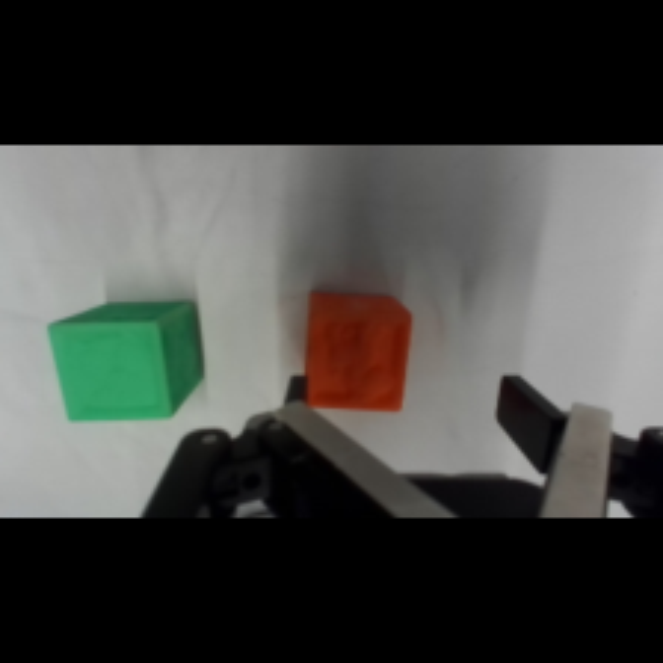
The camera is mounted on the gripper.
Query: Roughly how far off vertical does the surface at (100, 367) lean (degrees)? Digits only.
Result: 88
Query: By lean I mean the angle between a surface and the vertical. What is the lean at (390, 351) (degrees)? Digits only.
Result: 85
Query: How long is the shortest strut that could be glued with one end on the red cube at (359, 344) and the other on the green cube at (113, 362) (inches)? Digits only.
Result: 2.8
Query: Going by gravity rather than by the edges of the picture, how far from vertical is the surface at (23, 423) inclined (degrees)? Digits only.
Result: 90
